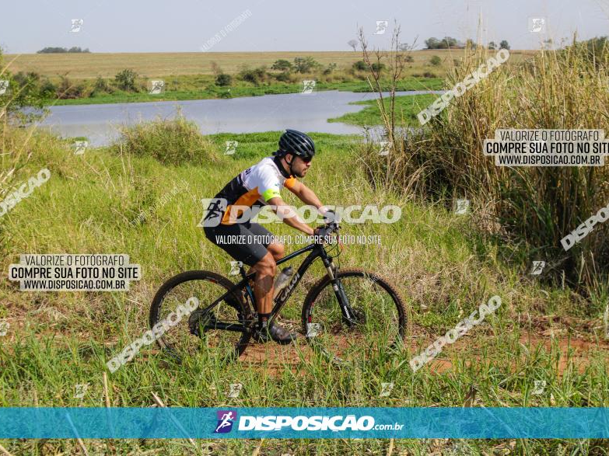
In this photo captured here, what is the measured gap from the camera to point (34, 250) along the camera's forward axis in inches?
279

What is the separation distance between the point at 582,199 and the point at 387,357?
3192 millimetres

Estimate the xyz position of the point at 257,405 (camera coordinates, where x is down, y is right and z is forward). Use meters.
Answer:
(1.27, -0.34, 4.26)

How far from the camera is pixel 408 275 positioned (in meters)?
6.39

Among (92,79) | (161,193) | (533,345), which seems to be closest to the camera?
(533,345)

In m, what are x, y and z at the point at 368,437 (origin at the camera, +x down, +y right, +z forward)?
(1.36, 0.41, 3.87)

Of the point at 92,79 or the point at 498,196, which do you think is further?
the point at 92,79

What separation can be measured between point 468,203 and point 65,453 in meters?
5.72

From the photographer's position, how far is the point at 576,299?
6144mm

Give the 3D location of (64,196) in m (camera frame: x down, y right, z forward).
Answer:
(-0.50, -3.75, 9.36)

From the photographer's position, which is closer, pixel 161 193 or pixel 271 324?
pixel 271 324

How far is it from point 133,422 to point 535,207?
4803mm

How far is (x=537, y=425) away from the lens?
3.86 metres

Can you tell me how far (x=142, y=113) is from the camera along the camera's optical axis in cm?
1412

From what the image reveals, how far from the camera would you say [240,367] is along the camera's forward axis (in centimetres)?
467

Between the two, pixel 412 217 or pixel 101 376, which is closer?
pixel 101 376

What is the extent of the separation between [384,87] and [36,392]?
9.05 metres

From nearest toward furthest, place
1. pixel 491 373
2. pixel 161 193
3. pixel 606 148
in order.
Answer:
pixel 491 373, pixel 606 148, pixel 161 193

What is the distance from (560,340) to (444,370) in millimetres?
1482

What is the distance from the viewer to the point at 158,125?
13.5 metres

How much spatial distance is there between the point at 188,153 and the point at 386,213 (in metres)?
6.64

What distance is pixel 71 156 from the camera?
12.3 meters

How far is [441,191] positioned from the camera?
8.76 m
